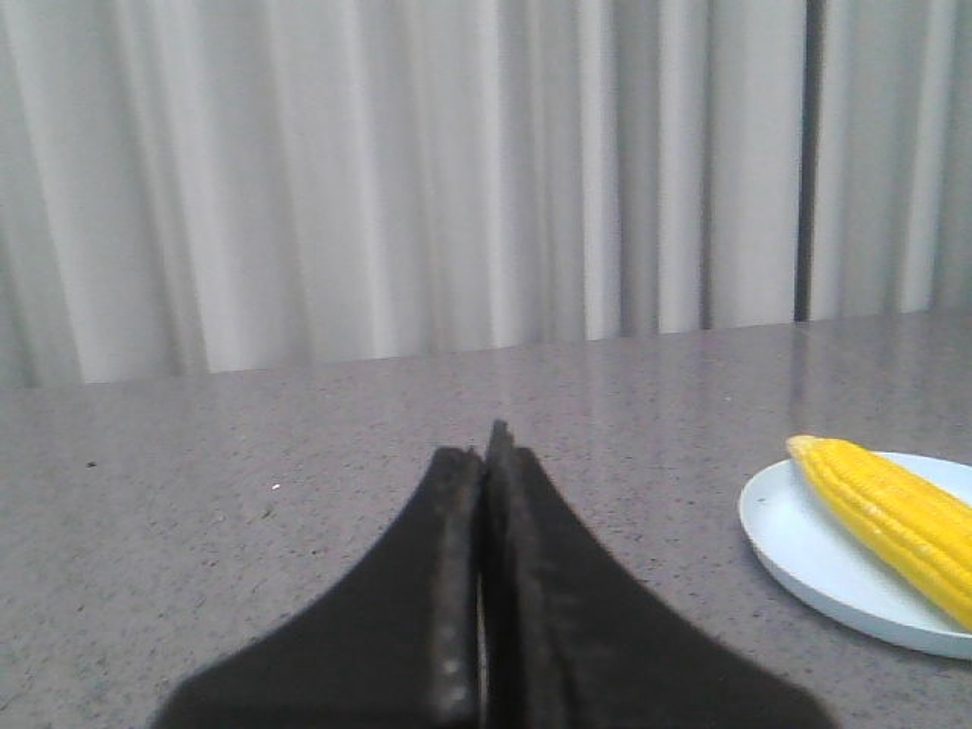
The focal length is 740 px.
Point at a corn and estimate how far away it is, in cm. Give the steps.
Position in the image: (913, 523)
Edge pixels: (868, 547), (926, 480)
Size in pixels = √((926 - 868)² + (547 - 480)²) = 89 px
True size ≈ 4.8 cm
Depth = focal length × true size / size in pixels = 740 × 4.8 / 89 = 39.9 cm
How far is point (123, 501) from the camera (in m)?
0.529
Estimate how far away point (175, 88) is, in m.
0.706
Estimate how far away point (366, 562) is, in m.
0.082
